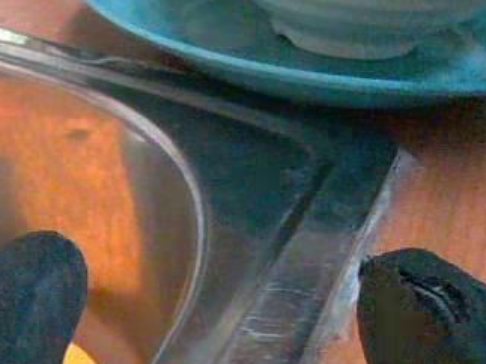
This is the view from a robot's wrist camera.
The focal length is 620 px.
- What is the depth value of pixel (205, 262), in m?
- approx. 0.170 m
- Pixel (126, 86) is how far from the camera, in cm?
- approx. 24.8 cm
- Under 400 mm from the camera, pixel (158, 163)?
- yep
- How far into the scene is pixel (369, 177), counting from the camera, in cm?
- approx. 20.8 cm
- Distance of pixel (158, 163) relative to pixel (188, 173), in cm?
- approx. 2.2 cm
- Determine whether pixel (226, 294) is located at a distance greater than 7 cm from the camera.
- yep
